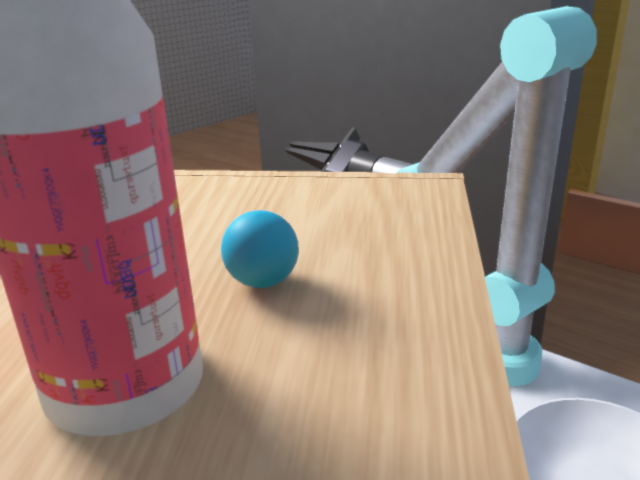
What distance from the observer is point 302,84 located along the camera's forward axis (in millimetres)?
1592

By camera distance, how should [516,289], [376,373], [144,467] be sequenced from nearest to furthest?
[144,467]
[376,373]
[516,289]

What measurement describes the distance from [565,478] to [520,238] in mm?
238

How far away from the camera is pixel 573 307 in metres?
1.977

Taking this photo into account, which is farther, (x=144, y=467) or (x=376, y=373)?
(x=376, y=373)

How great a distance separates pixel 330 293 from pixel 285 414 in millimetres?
88

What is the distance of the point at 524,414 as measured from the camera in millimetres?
640

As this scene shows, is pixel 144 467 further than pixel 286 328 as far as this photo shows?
No

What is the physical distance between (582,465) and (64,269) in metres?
0.579

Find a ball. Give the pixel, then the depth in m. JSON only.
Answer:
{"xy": [259, 249], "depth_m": 0.305}

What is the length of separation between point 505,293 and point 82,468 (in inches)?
21.26

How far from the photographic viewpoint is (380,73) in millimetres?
1443

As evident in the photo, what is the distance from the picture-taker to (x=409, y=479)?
21.6 centimetres

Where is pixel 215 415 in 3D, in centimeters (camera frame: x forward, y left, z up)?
(24.7, 4.1, -6.8)

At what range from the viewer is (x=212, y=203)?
1.403ft

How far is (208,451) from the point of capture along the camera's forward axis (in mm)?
230

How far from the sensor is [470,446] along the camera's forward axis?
0.228 meters

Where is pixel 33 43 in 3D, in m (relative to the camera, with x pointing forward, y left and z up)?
(0.176, 0.080, 0.055)
